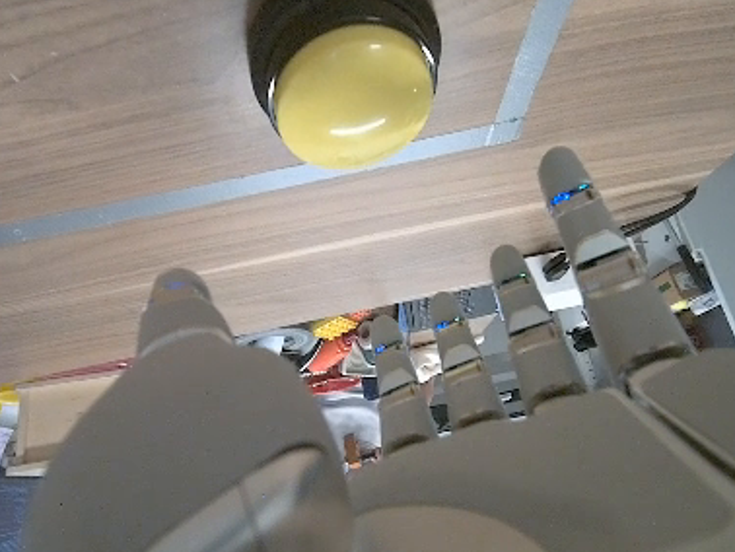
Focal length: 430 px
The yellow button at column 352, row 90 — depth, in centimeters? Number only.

17.7

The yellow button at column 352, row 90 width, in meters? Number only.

0.067

